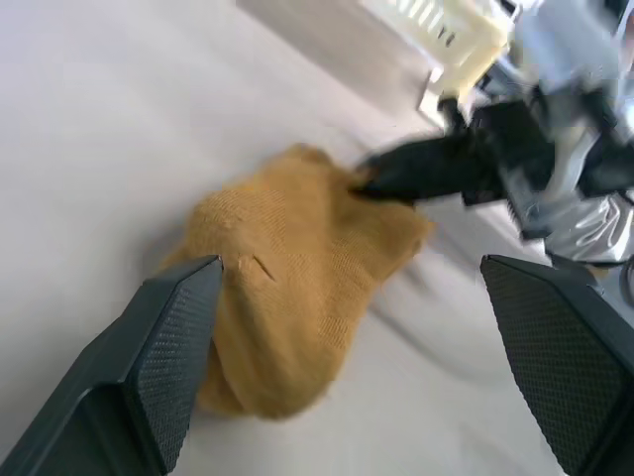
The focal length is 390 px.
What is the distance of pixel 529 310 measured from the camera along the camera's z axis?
0.263 feet

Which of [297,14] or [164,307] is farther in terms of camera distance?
[297,14]

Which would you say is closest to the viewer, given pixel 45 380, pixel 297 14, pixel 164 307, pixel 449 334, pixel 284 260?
pixel 164 307

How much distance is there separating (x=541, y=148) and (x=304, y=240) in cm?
12.0

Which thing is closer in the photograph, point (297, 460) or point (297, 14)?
point (297, 460)

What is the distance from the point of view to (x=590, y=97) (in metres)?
0.16

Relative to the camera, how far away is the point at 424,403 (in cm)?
16.1

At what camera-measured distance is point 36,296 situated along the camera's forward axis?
113 millimetres

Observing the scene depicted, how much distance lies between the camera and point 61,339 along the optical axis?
10.9cm

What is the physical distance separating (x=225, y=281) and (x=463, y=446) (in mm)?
118

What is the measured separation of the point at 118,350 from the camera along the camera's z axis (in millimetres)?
62

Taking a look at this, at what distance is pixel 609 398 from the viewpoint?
0.06 meters

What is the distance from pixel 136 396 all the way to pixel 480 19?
339mm

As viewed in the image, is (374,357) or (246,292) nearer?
(246,292)

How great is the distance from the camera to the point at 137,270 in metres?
0.13

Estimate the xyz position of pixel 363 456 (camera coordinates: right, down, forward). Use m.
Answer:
(0.016, 0.074, 0.131)

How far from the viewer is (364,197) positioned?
0.698 feet

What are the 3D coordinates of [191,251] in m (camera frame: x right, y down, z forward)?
(-0.041, 0.004, 0.128)

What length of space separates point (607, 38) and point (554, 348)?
0.15 meters

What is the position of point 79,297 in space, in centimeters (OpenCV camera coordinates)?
(-7.2, 1.8, 11.8)

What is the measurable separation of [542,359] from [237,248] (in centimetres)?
8.5

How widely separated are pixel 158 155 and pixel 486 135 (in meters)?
0.16

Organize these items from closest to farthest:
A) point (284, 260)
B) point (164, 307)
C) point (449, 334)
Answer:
point (164, 307) < point (284, 260) < point (449, 334)
